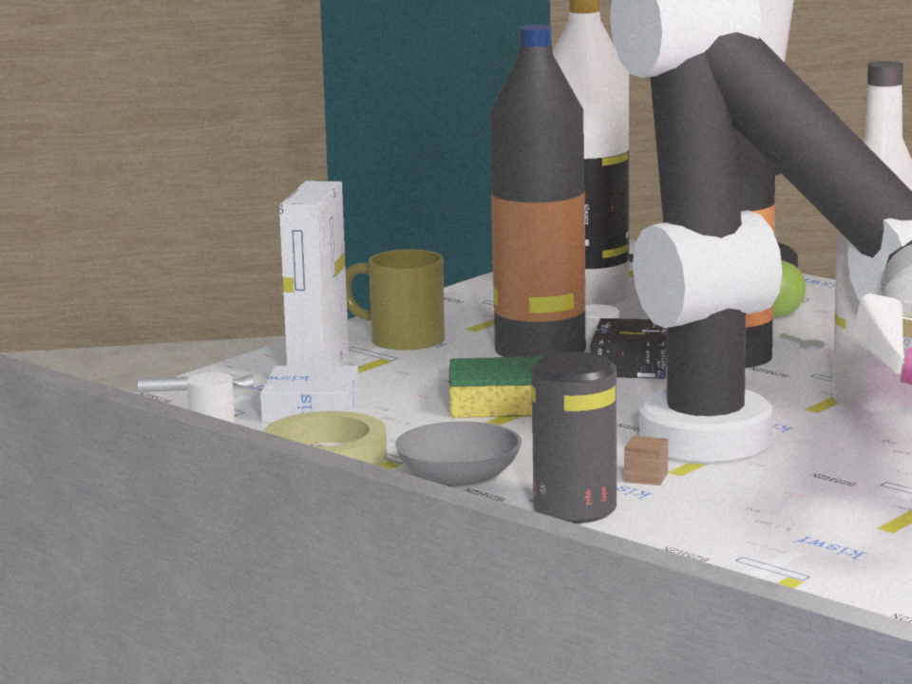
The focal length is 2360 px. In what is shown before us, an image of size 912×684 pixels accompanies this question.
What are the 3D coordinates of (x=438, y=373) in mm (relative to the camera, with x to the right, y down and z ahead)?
(-16, 30, 2210)

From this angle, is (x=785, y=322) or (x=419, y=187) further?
(x=419, y=187)

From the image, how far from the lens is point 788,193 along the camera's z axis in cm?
551.5

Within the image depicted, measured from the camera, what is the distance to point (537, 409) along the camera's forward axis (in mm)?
1828

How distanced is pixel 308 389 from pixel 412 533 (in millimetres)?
644

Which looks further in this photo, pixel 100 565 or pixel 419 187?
pixel 419 187

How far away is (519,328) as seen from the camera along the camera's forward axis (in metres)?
2.231

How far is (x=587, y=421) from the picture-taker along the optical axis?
181.4 centimetres

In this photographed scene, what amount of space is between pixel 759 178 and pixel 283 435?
1.649ft

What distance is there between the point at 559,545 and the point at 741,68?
0.656 meters

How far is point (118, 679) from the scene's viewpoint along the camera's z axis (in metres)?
1.702

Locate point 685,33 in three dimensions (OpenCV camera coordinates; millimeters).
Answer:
(183, -247, 1891)

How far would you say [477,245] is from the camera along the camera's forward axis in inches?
152.28

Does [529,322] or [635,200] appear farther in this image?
[635,200]

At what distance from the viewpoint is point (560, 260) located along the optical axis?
221.0 centimetres

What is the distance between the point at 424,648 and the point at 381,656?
1.62 inches

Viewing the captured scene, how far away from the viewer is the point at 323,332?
7.144 ft
